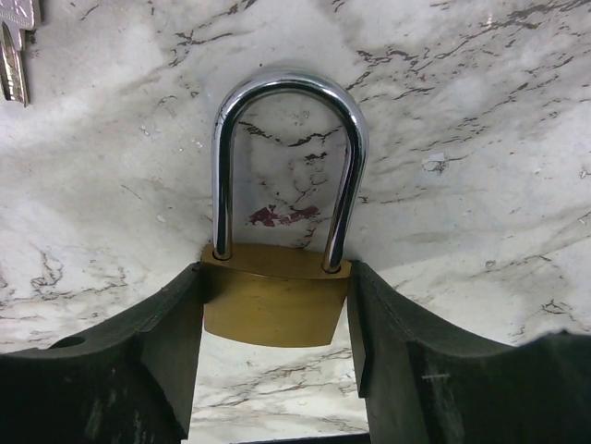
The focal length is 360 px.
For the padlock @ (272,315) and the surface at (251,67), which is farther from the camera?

The padlock @ (272,315)

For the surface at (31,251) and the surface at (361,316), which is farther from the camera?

The surface at (31,251)

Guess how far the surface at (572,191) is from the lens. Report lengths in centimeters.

12.1 cm

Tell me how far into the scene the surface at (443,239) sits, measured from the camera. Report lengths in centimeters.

13.7 cm

